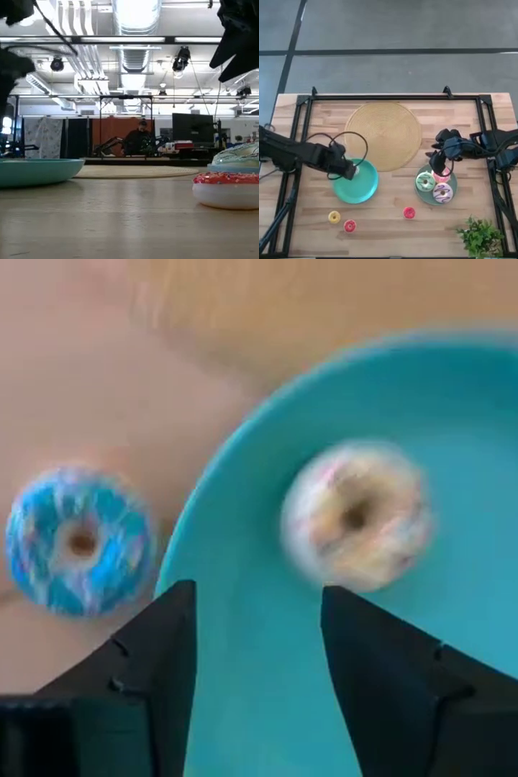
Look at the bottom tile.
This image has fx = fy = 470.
Input: Operator question: how far should I jog the arm left/right and up/down to center on the cream donut at (355, 516)?
A) right: 32 mm, up: 7 mm B) left: 32 mm, up: 7 mm
Output: A
Input: Distance, please: fingertips to the blue donut at (78, 540).
A) 138 mm B) 73 mm C) 21 mm D) 39 mm
Output: B
